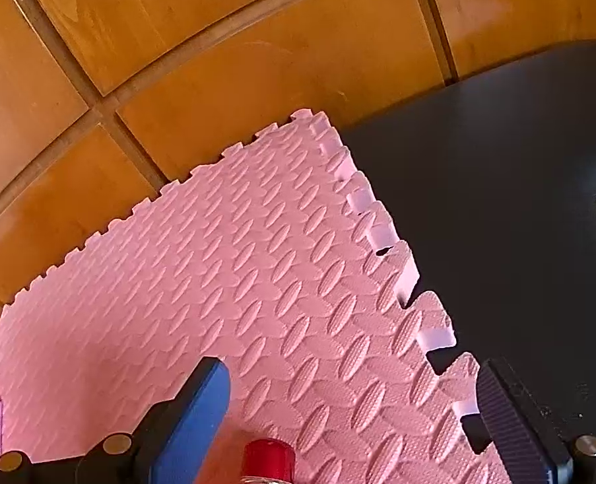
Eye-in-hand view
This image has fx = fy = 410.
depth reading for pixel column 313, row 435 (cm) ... 19.4
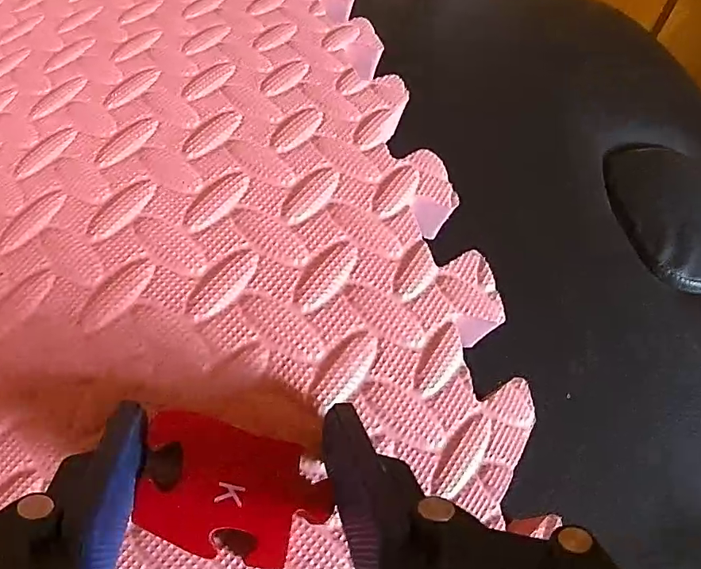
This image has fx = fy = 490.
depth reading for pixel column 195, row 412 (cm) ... 12.2
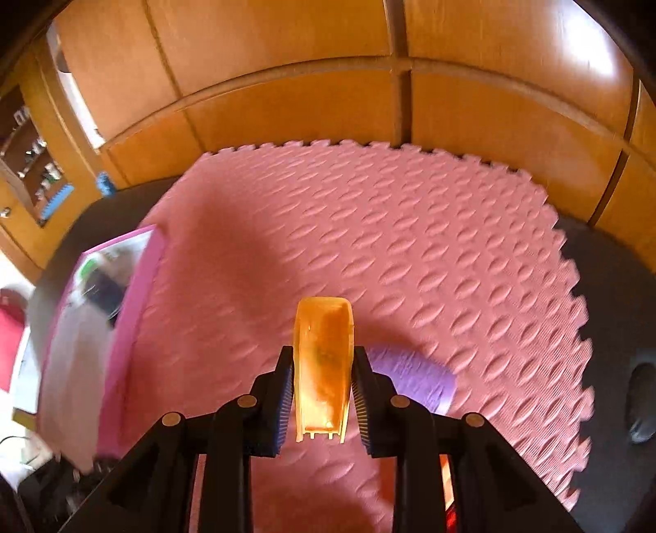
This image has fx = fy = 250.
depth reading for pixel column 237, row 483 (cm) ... 4.5
